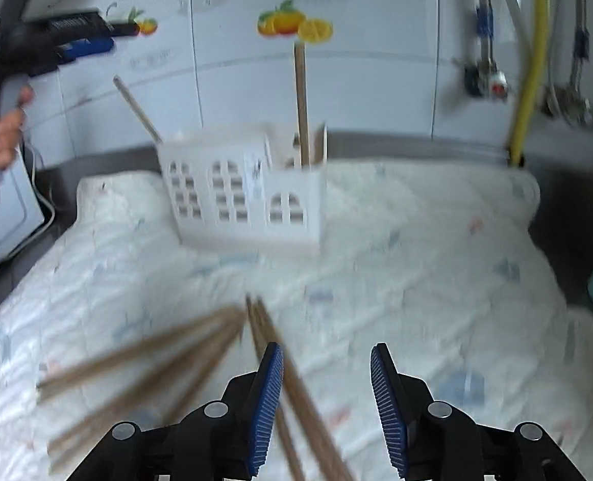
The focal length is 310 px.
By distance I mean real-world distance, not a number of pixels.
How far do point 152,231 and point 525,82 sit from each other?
56.7 centimetres

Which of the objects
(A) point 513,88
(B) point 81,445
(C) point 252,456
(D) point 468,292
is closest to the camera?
(C) point 252,456

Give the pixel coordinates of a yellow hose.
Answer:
(540,28)

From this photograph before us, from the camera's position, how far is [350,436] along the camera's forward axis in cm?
18.0

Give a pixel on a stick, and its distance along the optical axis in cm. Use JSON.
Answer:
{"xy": [136, 108], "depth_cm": 43.0}

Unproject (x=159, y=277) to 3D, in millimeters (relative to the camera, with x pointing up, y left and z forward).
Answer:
(-40, 164, 347)

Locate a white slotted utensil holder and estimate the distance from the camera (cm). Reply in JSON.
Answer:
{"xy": [243, 197], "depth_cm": 32.9}

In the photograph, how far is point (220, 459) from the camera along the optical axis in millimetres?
60

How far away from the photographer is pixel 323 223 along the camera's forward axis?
36.5cm

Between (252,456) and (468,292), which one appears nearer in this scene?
(252,456)

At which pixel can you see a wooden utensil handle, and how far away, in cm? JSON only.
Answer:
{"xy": [302, 100], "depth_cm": 23.3}

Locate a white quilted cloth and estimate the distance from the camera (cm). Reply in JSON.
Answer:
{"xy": [427, 294], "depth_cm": 29.1}

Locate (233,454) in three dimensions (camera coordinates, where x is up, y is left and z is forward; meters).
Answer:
(-0.050, 0.016, 0.061)

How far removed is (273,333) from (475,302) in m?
0.199

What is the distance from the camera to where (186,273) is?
0.349 meters

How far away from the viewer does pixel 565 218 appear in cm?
34.7

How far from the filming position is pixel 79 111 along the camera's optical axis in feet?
1.522

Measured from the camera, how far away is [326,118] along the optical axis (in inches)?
15.91

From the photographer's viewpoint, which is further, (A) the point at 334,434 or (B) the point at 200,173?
(B) the point at 200,173

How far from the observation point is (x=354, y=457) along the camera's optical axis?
0.545 ft

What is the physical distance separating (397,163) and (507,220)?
0.597ft

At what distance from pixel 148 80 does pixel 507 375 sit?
59.1 centimetres
